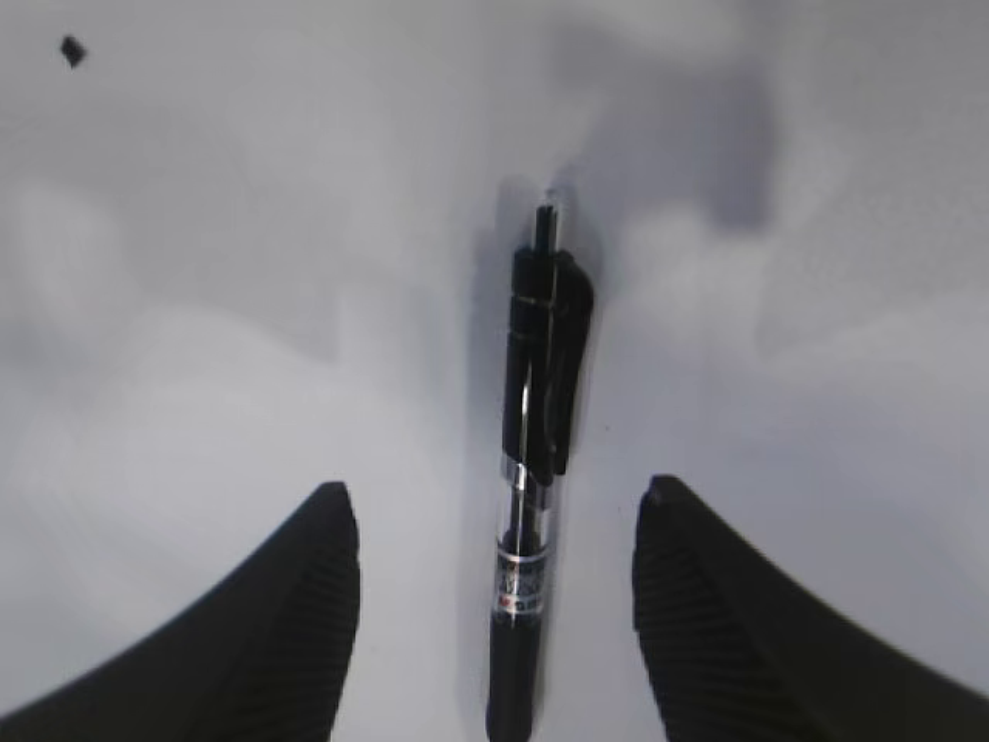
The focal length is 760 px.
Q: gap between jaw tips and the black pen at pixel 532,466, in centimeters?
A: Roughly 3.6 centimeters.
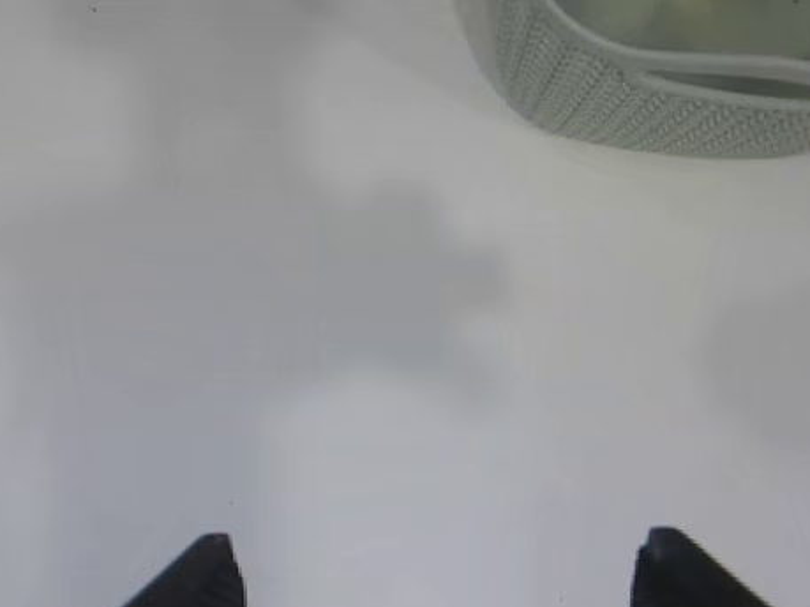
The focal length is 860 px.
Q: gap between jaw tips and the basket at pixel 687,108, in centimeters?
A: Roughly 18.4 centimeters.
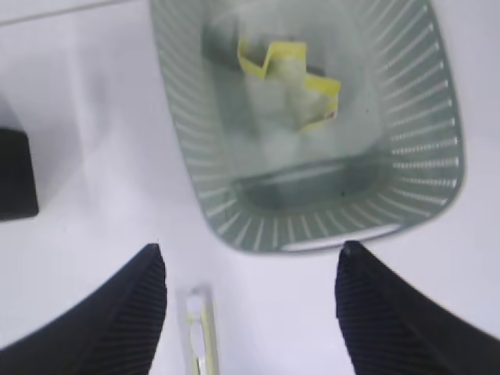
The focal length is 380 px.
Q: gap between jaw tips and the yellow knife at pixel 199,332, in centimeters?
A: Roughly 20.4 centimeters.
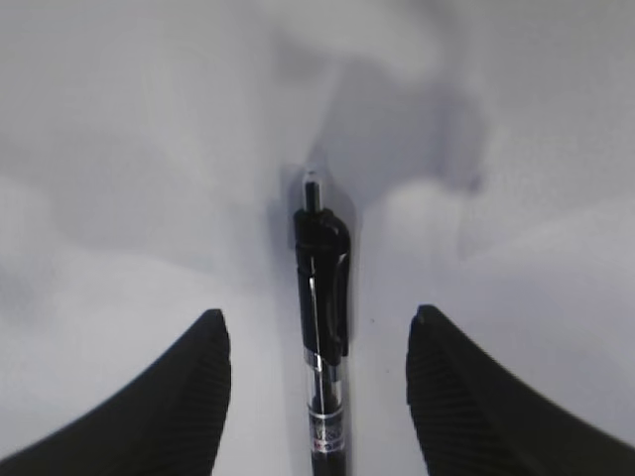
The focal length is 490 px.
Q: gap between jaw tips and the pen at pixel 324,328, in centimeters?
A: Roughly 2.6 centimeters.
